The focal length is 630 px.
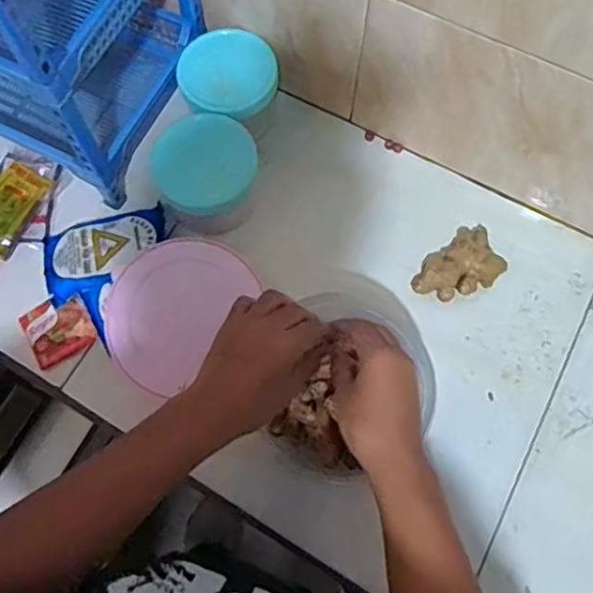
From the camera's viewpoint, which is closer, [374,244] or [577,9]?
[577,9]

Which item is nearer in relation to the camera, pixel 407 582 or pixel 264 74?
pixel 407 582

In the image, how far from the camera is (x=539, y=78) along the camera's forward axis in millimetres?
621

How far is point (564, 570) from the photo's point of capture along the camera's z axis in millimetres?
706

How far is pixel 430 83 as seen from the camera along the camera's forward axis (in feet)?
2.344

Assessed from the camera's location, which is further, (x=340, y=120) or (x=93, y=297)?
(x=340, y=120)

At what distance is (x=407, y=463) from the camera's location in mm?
541

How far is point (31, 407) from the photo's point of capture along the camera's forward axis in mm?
860

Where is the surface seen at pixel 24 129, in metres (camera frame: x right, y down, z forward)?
(-0.435, -0.266, 0.964)

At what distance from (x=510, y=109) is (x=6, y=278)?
0.647 metres

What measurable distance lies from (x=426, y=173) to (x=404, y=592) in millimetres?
518

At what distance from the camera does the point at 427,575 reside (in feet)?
1.633

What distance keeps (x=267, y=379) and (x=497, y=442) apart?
322 millimetres

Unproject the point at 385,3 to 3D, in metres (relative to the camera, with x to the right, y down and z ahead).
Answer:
(0.094, -0.310, 0.638)

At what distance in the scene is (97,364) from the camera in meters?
0.747

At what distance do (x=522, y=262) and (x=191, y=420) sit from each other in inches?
18.48

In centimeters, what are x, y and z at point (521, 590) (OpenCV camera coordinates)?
(23.4, 30.4, 70.2)

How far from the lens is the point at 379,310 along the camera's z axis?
79.1cm

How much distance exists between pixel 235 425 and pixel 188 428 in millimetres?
42

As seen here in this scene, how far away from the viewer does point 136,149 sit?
0.838m

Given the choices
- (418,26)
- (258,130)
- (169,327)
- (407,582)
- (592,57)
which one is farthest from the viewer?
(258,130)

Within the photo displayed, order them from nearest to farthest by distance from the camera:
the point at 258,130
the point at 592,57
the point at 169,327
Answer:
the point at 592,57 → the point at 169,327 → the point at 258,130

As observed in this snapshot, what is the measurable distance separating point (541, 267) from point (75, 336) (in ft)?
1.906
